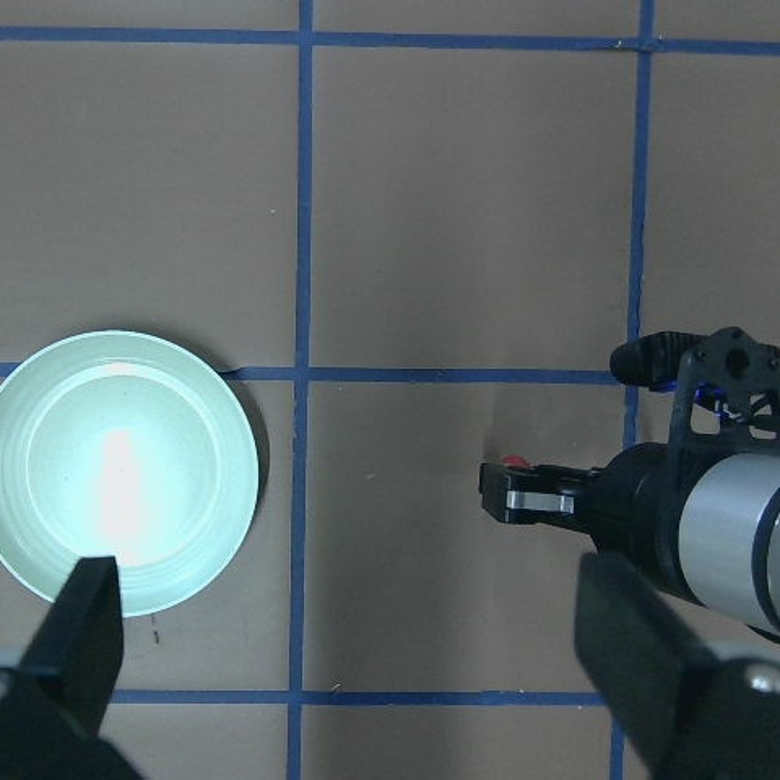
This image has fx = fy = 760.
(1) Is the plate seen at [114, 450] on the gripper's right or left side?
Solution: left
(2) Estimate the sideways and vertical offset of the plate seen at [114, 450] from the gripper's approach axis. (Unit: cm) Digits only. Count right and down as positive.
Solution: (-14.5, 8.3)
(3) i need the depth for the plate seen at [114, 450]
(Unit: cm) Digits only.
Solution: 53.5
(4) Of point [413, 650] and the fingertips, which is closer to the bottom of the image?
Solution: point [413, 650]
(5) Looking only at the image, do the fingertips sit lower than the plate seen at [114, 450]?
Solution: yes
